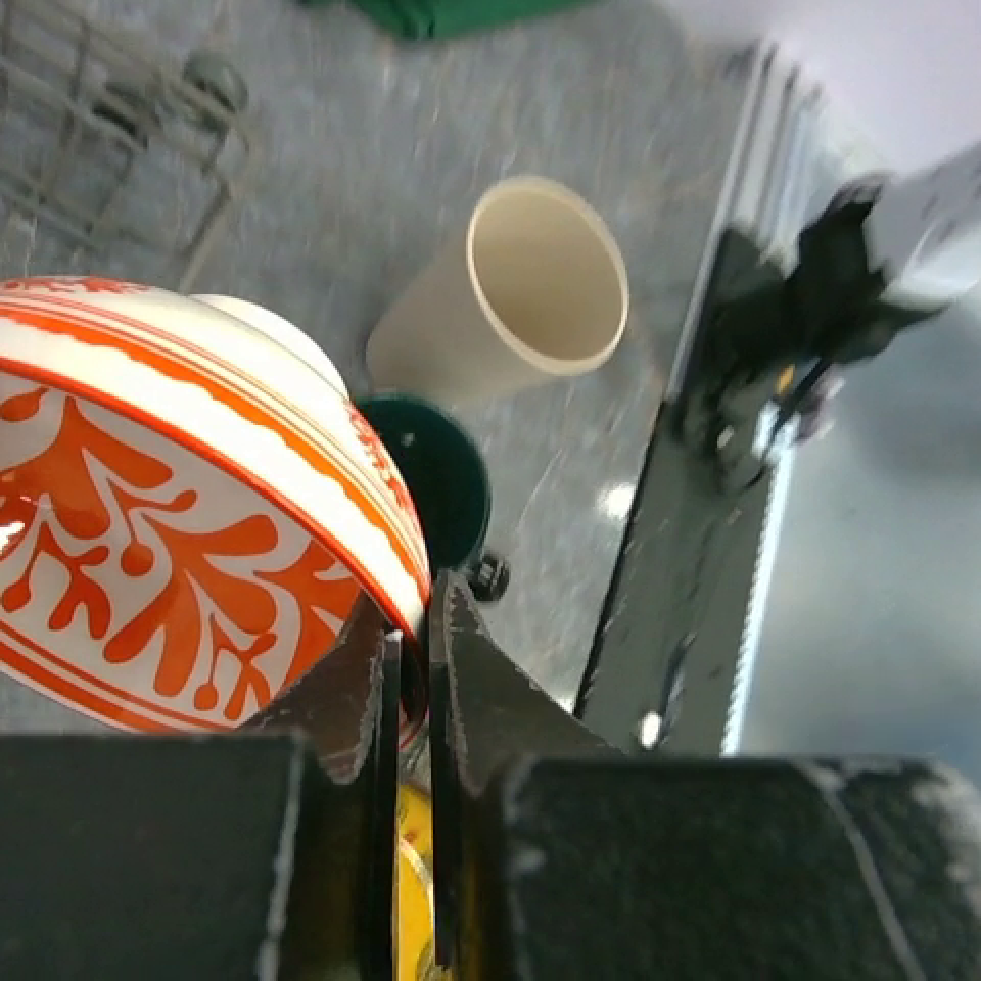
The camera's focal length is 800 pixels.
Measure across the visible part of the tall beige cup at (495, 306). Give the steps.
Real span ~ 8.1 cm
Edges: (435, 257), (577, 374)
Apparent span = sqrt((577 - 435)**2 + (374 - 257)**2) = 184 px
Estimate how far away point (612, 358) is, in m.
0.537
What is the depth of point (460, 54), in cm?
52.2
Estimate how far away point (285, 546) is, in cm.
16.5
